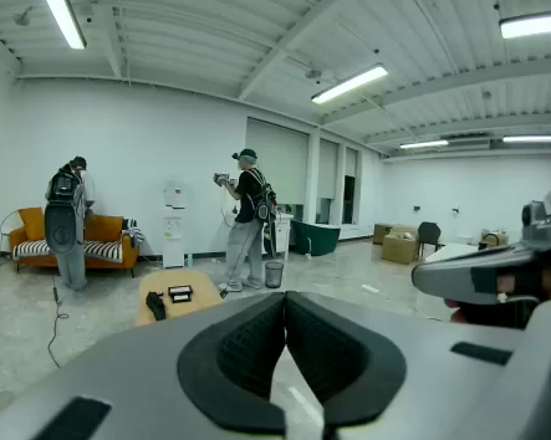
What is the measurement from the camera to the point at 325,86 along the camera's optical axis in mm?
2400

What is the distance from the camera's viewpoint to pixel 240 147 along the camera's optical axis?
9.860 feet

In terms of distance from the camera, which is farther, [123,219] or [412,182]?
[412,182]

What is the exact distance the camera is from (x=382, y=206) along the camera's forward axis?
552.9 cm

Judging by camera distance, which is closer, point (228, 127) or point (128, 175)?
point (128, 175)

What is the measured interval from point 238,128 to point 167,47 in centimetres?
161.3

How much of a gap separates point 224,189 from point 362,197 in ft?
12.374

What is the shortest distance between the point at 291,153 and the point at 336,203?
1754mm

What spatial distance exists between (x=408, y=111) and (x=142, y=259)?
5.114 metres

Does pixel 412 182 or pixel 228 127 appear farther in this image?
pixel 412 182

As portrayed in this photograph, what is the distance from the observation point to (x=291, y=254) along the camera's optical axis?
3.498m

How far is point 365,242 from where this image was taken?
15.197 feet

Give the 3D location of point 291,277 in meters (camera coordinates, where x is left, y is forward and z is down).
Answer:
(-0.214, 2.483, 0.785)

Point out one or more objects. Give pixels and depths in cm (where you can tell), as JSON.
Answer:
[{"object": "umbrella", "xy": [154, 303], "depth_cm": 87.2}, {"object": "orange sofa", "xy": [93, 238]}]

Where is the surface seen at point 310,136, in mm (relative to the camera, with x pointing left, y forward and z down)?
(-758, 3829, -1844)

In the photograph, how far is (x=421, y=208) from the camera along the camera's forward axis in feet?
15.017

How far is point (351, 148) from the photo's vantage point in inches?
179.32

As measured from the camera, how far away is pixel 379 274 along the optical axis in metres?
2.627
